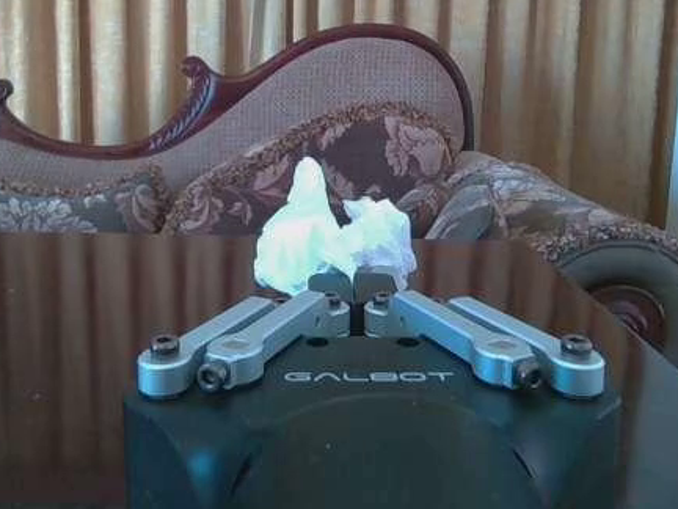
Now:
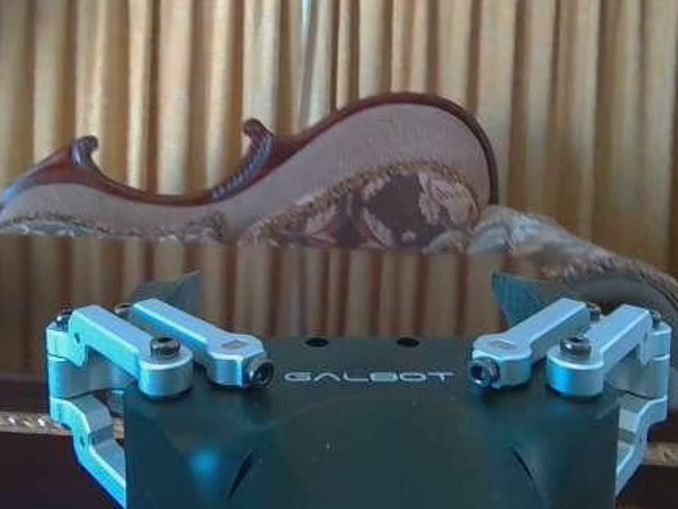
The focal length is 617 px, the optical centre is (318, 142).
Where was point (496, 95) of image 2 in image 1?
[470, 26]
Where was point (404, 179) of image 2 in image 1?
[367, 125]
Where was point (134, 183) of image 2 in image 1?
[65, 132]
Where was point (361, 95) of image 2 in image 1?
[320, 27]
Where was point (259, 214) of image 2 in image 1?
[202, 167]
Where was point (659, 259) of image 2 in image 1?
[640, 203]
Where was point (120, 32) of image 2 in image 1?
out of view
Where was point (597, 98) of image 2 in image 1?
[579, 29]
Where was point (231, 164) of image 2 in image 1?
[173, 109]
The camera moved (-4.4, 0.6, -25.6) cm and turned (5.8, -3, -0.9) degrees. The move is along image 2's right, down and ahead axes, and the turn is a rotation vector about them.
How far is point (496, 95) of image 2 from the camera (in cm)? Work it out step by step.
Match in image 1: (470, 26)
Lens distortion: small
With the camera's turn undone = (470, 26) rotated by (-5.8, 3, 0.9) degrees = (504, 91)
Shift in x = 504 - 496 = 8 px, too small to triangulate
Depth ≈ 256.6 cm
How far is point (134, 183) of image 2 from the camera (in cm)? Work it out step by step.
Match in image 1: (65, 132)
Lens distortion: small
With the camera's turn undone = (65, 132) rotated by (-5.8, 3, 0.9) degrees = (101, 191)
Shift in x = 101 - 134 = -33 px
Pixels from centre = 101 - 318 = -217 px
Depth = (focal length · move right - pixels from centre · move ahead) / shift = (617 · (-4.4) - (-217) · (-25.6)) / (-33) = (-2714.8 - 5555.2) / (-33) = -8270 / (-33) = 250.6 cm
